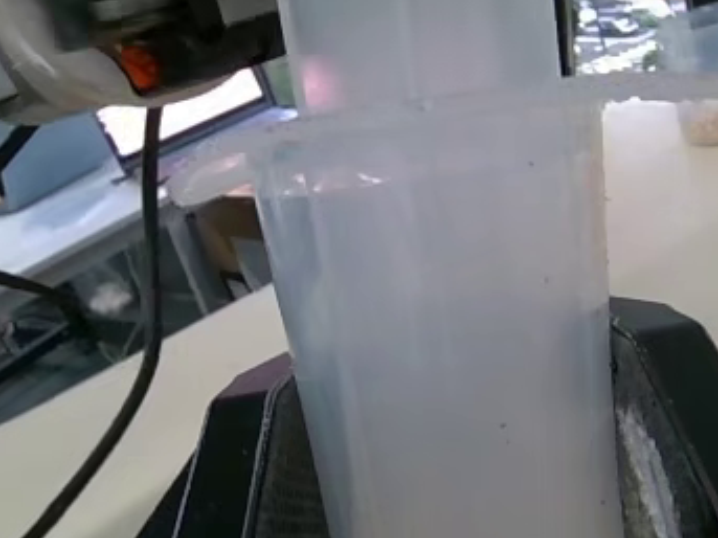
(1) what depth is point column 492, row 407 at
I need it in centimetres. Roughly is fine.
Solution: The camera is 8 cm from point column 492, row 407.
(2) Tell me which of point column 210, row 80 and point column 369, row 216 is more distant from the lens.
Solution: The farther one is point column 210, row 80.
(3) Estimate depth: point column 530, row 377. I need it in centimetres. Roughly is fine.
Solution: It's roughly 8 cm from the lens.
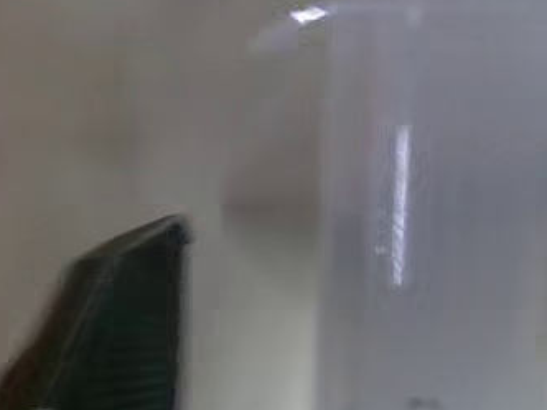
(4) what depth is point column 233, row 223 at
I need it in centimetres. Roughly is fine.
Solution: The camera is 11 cm from point column 233, row 223.
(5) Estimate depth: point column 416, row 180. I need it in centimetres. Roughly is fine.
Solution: It's roughly 9 cm from the lens.
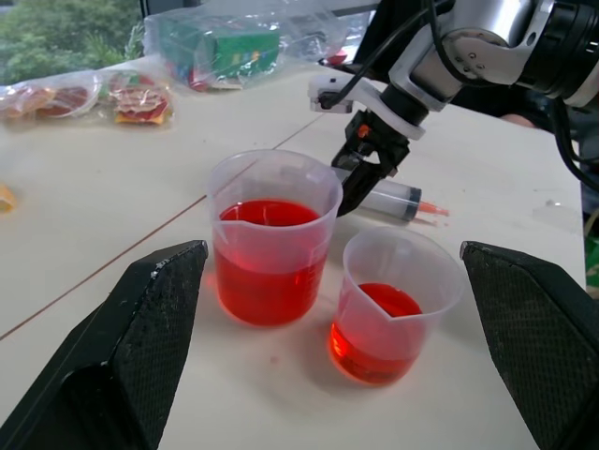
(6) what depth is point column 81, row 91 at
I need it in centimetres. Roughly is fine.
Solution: The camera is 48 cm from point column 81, row 91.
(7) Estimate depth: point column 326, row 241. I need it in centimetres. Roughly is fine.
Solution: It's roughly 26 cm from the lens.
